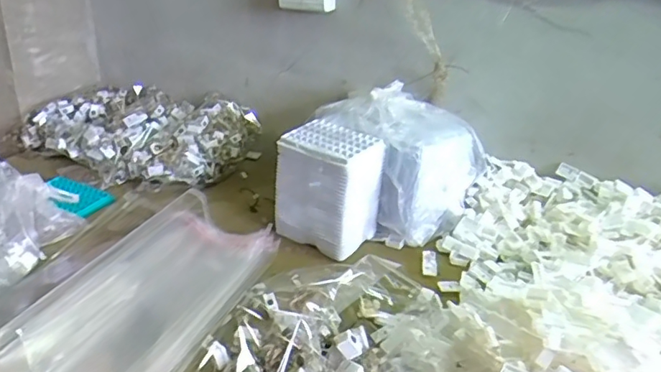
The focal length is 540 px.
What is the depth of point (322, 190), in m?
0.744
